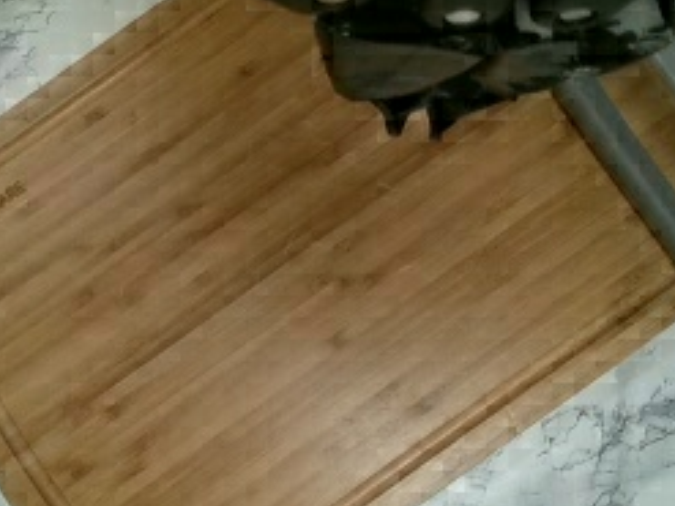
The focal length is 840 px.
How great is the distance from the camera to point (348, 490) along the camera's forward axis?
420 millimetres

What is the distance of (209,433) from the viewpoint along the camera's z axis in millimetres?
426

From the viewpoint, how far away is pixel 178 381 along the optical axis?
0.43 m

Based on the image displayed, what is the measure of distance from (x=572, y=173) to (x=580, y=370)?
3.92 inches

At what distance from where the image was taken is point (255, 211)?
442 mm

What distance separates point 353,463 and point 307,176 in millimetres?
149

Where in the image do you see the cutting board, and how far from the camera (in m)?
(280, 315), 0.434 m

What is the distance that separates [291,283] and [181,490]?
0.12m

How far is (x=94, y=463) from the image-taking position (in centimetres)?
42.4

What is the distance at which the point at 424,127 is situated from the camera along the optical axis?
0.45m

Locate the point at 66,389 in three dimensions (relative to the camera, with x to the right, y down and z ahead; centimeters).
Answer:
(-14.1, 7.1, 43.0)

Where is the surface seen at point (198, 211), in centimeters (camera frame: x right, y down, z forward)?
(-7.4, -2.2, 44.3)

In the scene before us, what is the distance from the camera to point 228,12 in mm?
462

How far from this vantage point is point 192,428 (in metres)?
0.43

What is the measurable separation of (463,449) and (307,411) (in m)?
0.08
